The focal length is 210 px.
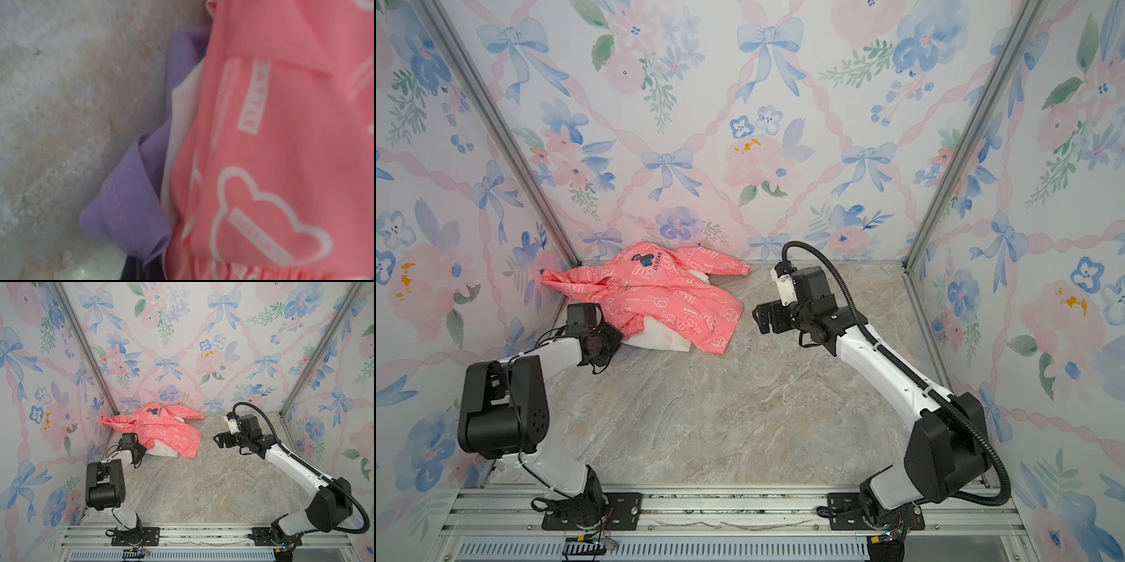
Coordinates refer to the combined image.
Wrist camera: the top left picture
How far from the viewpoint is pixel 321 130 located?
0.193 ft

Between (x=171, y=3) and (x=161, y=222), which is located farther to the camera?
(x=171, y=3)

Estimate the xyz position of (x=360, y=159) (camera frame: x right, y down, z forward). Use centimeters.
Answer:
(3.9, 0.4, 5.9)

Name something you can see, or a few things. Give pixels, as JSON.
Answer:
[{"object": "cloth", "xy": [125, 206]}]

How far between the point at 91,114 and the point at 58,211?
0.042 meters

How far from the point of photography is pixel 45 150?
0.076 m

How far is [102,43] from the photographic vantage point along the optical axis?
8.7cm

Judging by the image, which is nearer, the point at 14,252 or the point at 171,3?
the point at 14,252

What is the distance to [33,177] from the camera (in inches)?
2.91

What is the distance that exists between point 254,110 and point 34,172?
8.3 cm

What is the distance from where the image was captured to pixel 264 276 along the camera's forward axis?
0.090m

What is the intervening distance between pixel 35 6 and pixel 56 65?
0.021 m

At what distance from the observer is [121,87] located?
0.095 metres

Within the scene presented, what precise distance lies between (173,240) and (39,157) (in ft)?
0.204

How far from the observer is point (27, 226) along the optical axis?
7.4cm

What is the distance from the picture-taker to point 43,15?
0.071 meters

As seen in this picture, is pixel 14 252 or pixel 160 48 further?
pixel 160 48

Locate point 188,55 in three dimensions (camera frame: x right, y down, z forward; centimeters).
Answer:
(0.0, -3.7, 9.9)
